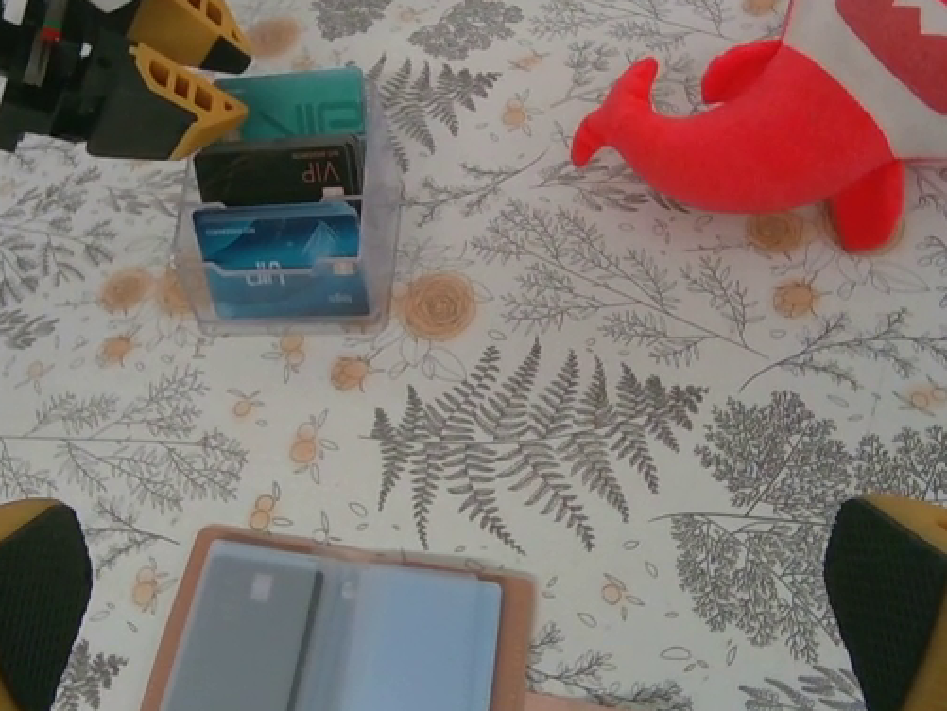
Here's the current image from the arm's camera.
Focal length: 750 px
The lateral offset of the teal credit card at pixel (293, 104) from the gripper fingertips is eighty-five millimetres left.
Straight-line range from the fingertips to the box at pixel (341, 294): two hundred ninety-six millimetres.
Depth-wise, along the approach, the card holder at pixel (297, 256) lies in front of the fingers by two hundred seventy-four millimetres.
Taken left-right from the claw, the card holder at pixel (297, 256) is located eighty millimetres left.
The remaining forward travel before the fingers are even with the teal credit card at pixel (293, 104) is three hundred twenty-two millimetres.
